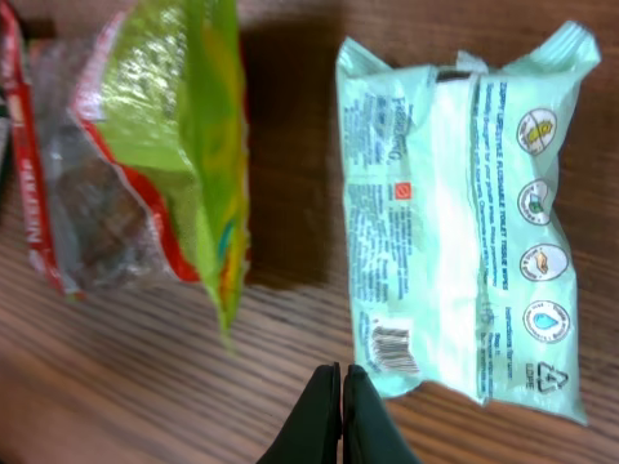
From the lens, the point at (x=328, y=66) is about 16 centimeters away.
In camera coordinates, the point at (x=290, y=204) has a depth of 18 centimeters.
Measured from the camera, the point at (x=204, y=358) is 22 centimeters away.
Along the camera's viewing axis, the point at (x=170, y=303) is 22 centimeters out.
In the depth comparison of the point at (x=501, y=382) and the point at (x=134, y=101), the closer one is the point at (x=501, y=382).
The point at (x=0, y=262) is at a depth of 29 centimeters.
The real-world distance between the point at (x=170, y=303) and the point at (x=501, y=382) is approximately 16 centimeters.
